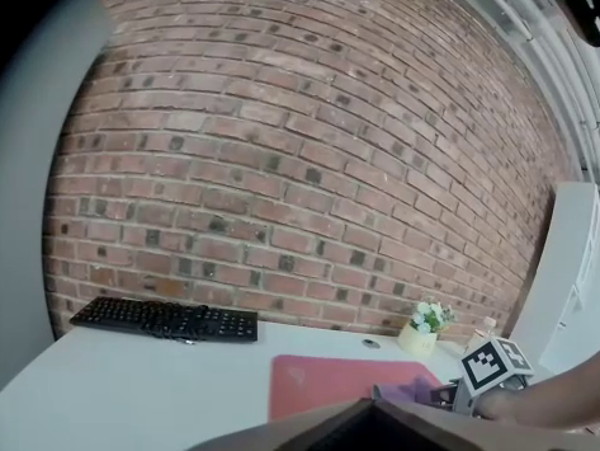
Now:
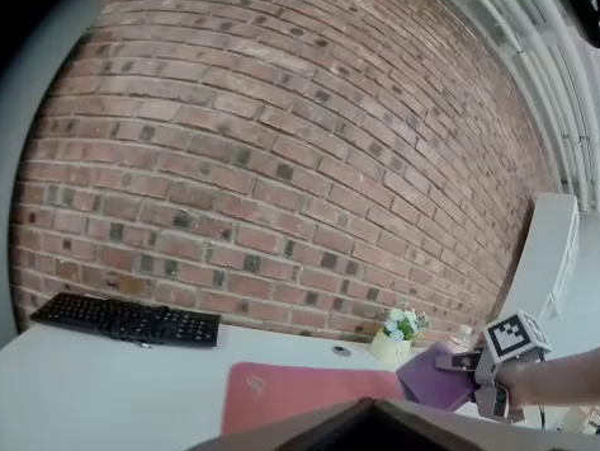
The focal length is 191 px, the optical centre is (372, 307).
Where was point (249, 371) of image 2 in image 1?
[290, 363]
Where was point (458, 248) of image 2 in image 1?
[481, 241]
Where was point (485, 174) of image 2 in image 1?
[504, 166]
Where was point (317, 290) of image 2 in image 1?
[347, 286]
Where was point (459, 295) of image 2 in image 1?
[483, 288]
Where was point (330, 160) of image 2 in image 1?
[355, 162]
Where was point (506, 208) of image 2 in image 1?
[527, 199]
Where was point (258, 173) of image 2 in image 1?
[288, 178]
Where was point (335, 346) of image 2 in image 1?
[364, 339]
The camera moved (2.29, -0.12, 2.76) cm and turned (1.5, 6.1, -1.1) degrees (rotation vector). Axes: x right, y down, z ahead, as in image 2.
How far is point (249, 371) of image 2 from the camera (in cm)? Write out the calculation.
In image 1: (290, 363)
Lens distortion: too large to triangulate
Depth by eye ≈ 31.1 cm
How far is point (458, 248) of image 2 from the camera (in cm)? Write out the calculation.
In image 1: (481, 241)
Lens distortion: too large to triangulate
Depth by eye ≈ 78.5 cm
